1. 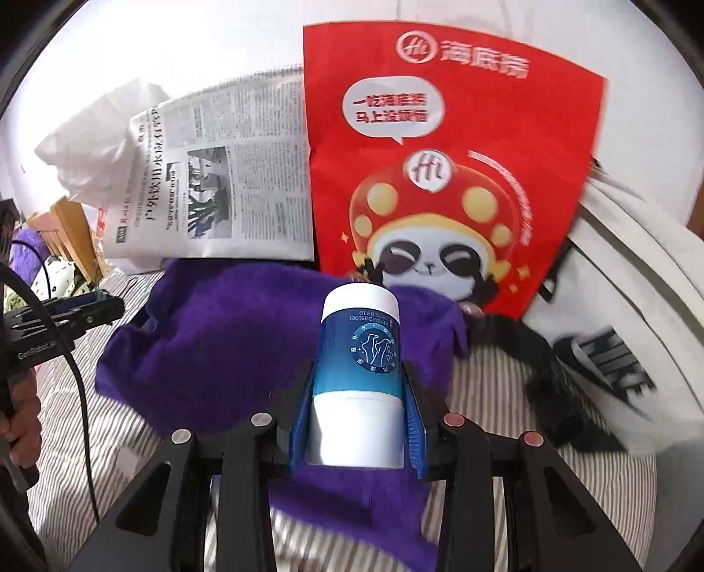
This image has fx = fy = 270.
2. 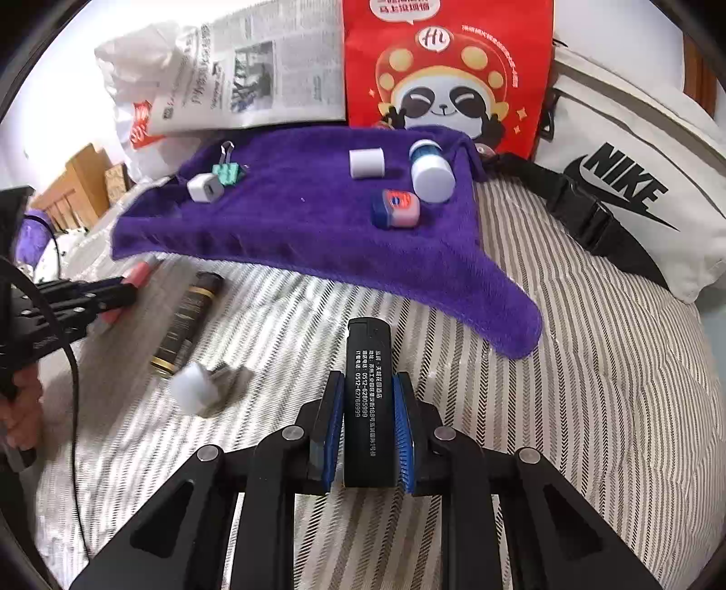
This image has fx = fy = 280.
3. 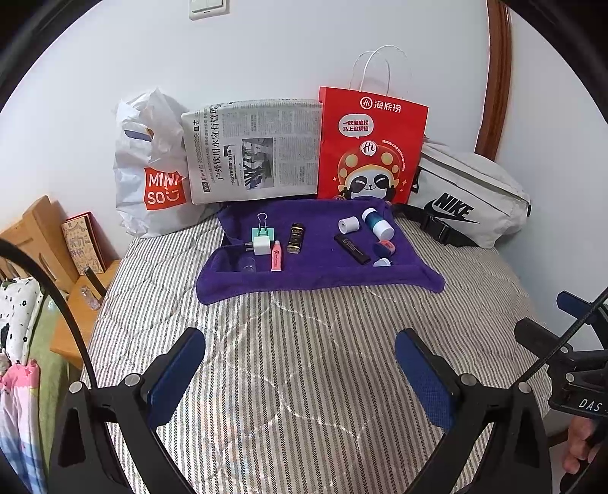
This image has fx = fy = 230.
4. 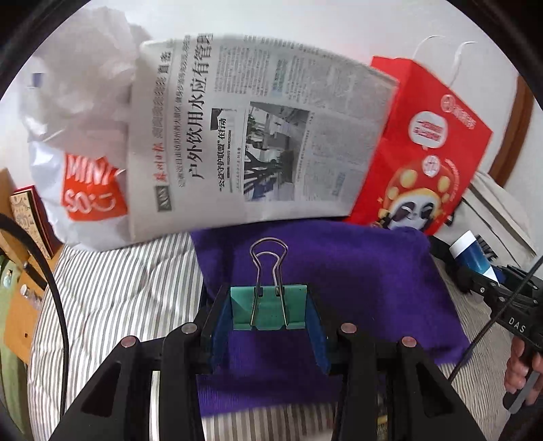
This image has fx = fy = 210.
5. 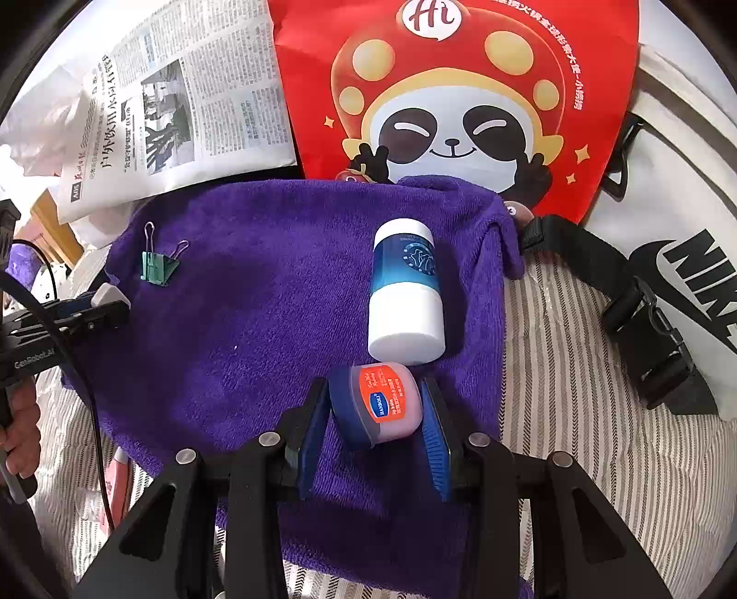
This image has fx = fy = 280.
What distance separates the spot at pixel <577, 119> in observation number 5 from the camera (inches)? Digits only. 4.2
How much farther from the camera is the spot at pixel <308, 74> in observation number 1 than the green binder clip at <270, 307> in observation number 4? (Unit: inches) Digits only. 1.6
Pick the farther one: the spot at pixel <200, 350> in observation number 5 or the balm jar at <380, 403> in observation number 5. spot at pixel <200, 350> in observation number 5
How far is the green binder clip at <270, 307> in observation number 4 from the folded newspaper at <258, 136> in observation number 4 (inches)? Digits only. 6.3
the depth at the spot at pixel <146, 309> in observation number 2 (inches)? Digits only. 6.6
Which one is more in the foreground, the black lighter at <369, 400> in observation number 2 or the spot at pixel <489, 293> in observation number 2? black lighter at <369, 400> in observation number 2
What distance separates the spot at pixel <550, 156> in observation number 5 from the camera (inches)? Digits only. 5.4
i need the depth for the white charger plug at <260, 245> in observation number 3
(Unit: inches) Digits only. 15.3
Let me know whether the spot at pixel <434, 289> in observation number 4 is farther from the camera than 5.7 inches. yes
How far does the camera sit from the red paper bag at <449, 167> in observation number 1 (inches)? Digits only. 7.0
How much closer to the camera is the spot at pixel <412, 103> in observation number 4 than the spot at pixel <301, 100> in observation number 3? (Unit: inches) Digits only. 8.7
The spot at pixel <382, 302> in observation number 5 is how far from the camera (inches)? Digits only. 5.1
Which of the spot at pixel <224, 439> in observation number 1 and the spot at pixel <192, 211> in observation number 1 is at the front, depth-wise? spot at pixel <224, 439> in observation number 1
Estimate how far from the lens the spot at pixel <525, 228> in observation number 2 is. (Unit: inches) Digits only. 8.4
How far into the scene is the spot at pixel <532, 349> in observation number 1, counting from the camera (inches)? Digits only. 8.9
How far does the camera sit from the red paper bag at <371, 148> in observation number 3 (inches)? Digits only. 16.8
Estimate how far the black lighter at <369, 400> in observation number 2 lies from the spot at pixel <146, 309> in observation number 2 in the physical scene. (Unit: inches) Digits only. 7.4
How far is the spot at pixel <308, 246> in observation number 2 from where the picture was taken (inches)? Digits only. 6.2
